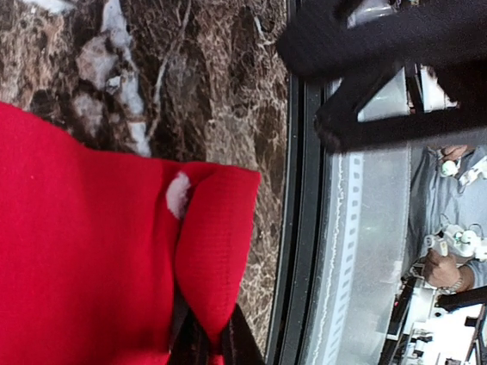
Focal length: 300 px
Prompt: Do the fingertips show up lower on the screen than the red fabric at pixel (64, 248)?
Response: yes

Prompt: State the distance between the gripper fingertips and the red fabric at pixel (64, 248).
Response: 0.056 metres

